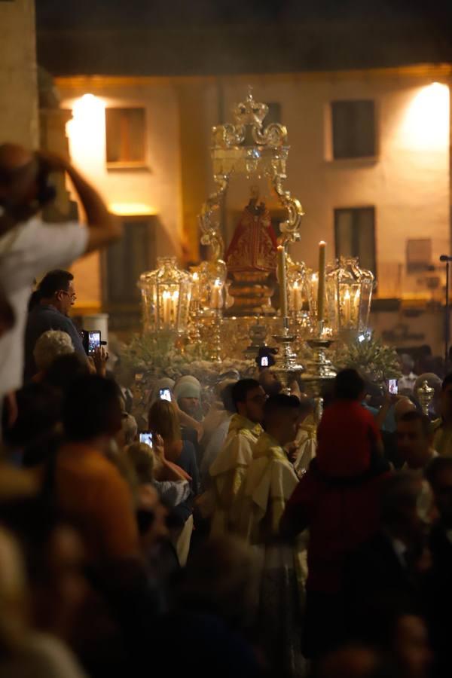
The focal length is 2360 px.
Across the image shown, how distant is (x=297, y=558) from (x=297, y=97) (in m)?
38.9

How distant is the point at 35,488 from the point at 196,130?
43.7 m

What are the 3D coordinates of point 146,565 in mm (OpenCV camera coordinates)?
(-260, 740, 7715)

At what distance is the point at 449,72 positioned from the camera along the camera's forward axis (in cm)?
5016

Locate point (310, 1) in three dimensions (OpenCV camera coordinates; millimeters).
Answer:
(1941, -7721, 54083)

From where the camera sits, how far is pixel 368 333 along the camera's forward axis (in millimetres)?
26335

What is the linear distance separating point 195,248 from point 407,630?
43174 mm

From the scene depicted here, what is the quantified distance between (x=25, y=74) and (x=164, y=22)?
24003 mm

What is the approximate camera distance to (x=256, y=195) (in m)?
32.1

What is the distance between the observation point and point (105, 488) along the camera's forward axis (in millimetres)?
7669

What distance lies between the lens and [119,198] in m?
50.5

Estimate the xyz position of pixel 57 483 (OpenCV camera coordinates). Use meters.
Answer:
(-0.56, 0.48, 7.81)

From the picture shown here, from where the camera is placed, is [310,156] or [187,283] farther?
[310,156]

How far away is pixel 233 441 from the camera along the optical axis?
518 inches

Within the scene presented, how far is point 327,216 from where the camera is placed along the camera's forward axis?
50.3 metres

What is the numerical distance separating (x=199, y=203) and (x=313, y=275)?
72.5 feet

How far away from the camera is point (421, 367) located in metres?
28.2

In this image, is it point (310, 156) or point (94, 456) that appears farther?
point (310, 156)

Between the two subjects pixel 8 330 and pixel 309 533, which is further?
pixel 309 533

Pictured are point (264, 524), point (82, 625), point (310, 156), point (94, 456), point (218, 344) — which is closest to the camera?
point (82, 625)

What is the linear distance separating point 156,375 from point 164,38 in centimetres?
2990

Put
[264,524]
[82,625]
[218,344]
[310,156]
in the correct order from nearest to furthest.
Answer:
1. [82,625]
2. [264,524]
3. [218,344]
4. [310,156]

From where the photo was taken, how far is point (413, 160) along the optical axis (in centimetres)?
5047
